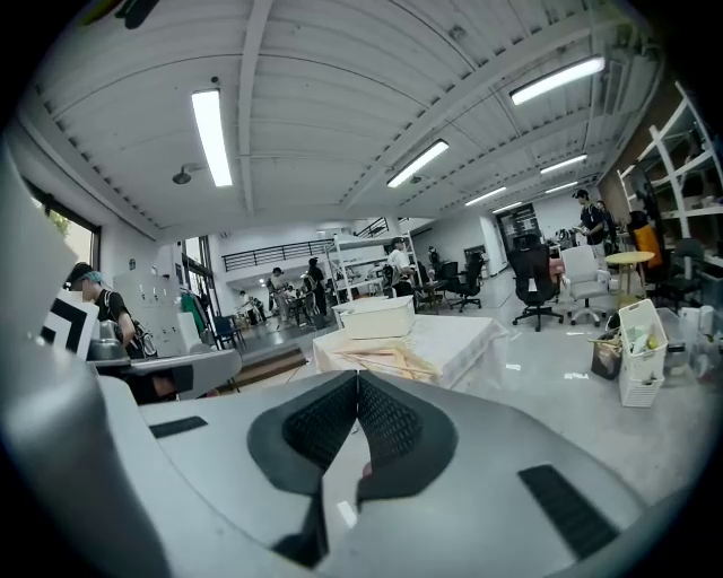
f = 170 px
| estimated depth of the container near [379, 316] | 2.6 feet. |
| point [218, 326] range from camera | 10.3 feet. |
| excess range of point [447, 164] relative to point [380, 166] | 1.2 feet. |
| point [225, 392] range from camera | 6.1 feet. |
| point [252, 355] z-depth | 8.9 feet. |
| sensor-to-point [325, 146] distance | 6.1 feet. |
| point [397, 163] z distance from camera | 8.4 feet. |
